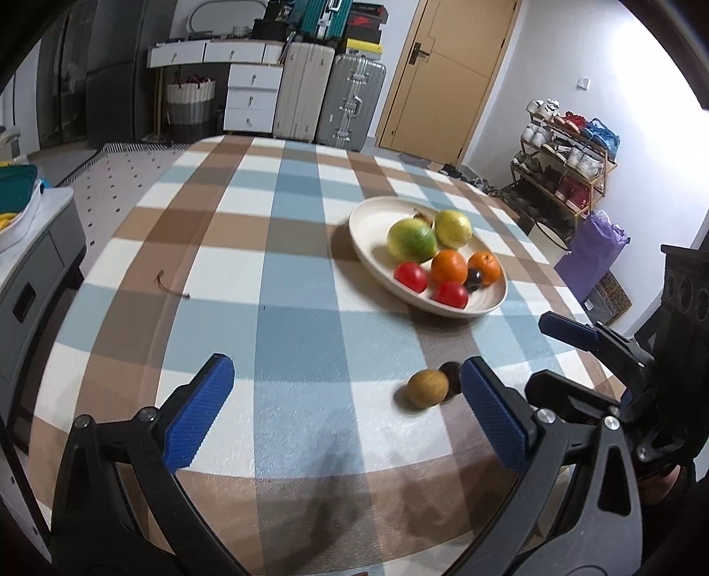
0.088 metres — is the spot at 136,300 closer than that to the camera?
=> No.
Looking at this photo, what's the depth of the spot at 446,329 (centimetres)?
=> 23.9 centimetres.
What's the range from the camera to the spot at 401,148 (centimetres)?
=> 233.8 centimetres.
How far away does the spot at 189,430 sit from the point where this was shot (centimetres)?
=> 6.6 centimetres.
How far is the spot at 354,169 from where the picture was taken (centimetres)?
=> 47.1 centimetres.
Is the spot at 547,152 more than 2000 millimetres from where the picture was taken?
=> No.
